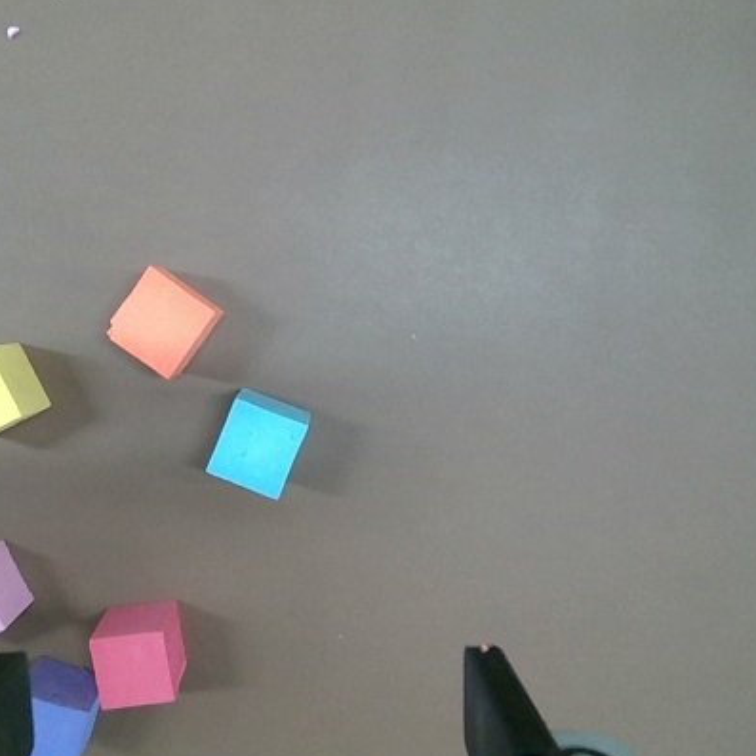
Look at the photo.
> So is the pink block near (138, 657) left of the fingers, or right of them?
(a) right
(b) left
b
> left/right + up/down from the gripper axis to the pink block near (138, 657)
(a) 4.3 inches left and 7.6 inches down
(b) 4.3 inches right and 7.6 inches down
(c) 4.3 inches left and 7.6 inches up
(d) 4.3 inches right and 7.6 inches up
a
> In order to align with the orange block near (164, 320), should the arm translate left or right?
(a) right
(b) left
b
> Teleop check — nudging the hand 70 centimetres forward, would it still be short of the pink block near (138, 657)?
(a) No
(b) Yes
a
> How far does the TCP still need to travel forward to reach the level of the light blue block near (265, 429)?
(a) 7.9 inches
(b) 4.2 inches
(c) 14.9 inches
c
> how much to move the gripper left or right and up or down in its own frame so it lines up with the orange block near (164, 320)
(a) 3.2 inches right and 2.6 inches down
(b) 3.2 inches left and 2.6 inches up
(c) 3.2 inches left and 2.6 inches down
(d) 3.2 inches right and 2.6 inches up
b
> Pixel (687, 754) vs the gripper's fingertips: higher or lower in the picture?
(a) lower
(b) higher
a
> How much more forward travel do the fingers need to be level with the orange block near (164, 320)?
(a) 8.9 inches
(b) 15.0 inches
b
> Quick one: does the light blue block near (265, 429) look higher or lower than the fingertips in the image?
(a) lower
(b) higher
b
